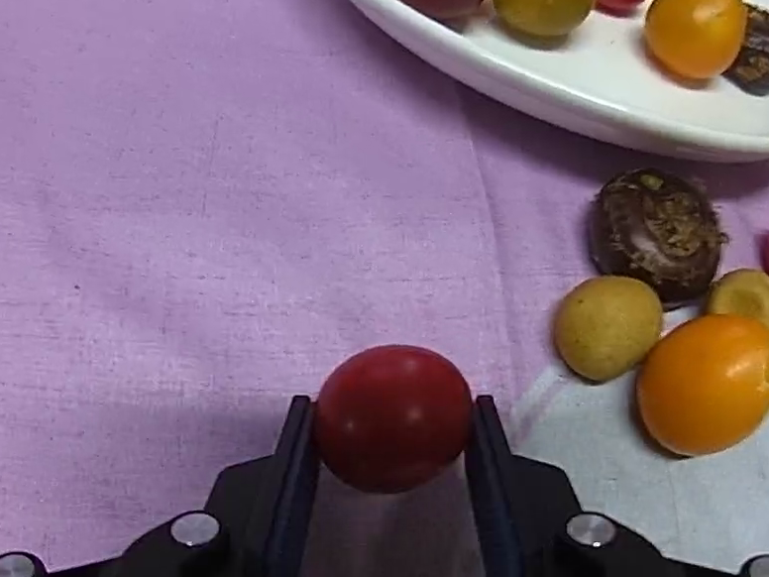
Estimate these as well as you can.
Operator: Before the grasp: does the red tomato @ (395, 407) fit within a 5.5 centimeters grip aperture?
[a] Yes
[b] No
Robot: a
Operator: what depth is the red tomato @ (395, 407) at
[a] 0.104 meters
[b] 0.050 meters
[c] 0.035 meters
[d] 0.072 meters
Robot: a
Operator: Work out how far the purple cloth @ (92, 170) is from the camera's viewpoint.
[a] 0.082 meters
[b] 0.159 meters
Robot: b
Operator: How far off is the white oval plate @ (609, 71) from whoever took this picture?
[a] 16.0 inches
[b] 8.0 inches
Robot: b
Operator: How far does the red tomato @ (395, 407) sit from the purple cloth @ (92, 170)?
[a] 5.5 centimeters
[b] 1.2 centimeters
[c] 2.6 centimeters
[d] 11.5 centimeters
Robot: d
